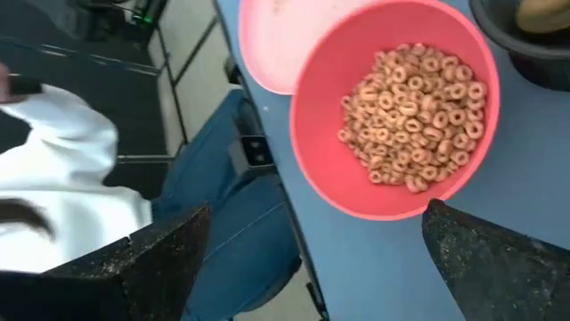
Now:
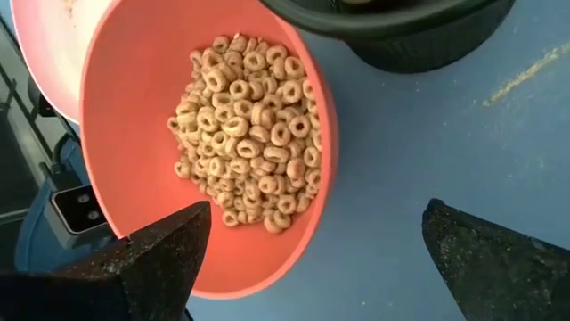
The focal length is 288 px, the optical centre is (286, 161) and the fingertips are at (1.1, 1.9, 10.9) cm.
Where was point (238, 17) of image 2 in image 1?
[426, 31]
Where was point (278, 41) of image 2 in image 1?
[453, 52]
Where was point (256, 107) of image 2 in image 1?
[426, 97]
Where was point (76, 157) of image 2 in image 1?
[251, 116]
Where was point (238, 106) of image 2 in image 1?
[414, 94]
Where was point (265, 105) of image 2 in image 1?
[435, 97]
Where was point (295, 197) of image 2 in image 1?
[437, 169]
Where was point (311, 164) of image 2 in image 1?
[459, 146]
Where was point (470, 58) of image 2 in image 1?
out of view
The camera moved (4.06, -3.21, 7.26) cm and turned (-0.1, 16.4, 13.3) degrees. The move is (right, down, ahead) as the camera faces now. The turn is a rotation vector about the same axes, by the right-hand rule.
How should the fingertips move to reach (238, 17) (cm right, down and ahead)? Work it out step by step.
In image 1: (426, 31)
Lens distortion: small
Corrected for the turn = (426, 31) rotated by (0.1, -16.4, -13.3) degrees = (305, 23)
Shift in x = 305 - 238 = 67 px
Pixels from centre = 305 - 286 = 19 px
Depth = (focal length · move right - pixels from centre · move ahead) / shift = (288 · 4.06 - 19 · 7.26) / 67 = (1169.28 - 137.94) / 67 = 1031.34 / 67 = 15.4 cm
Right of the camera = (x - centre x) · depth / focal length = (238 - 286) · 15.4 / 288 = -2.6 cm
Down from the camera = (y - centre y) · depth / focal length = (17 - 161) · 15.4 / 288 = -7.7 cm
Offset = (right, down, depth) - fingertips = (-2.6, -7.7, 15.4) - (1.1, 1.9, 10.9) = (-3.7, -9.6, 4.5) cm
Between the fingers? no
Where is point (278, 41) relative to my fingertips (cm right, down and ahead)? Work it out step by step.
In image 1: (453, 52)
Lens distortion: small
Corrected for the turn = (453, 52) rotated by (0.1, -16.4, -13.3) degrees = (332, 39)
Shift in x = 332 - 278 = 54 px
Pixels from centre = 332 - 286 = 46 px
Depth = (focal length · move right - pixels from centre · move ahead) / shift = (288 · 4.06 - 46 · 7.26) / 54 = (1169.28 - 333.96) / 54 = 835.32 / 54 = 15.5 cm
Right of the camera = (x - centre x) · depth / focal length = (278 - 286) · 15.5 / 288 = -0.4 cm
Down from the camera = (y - centre y) · depth / focal length = (41 - 161) · 15.5 / 288 = -6.5 cm
Offset = (right, down, depth) - fingertips = (-0.4, -6.5, 15.5) - (1.1, 1.9, 10.9) = (-1.5, -8.4, 4.6) cm
Between the fingers? no
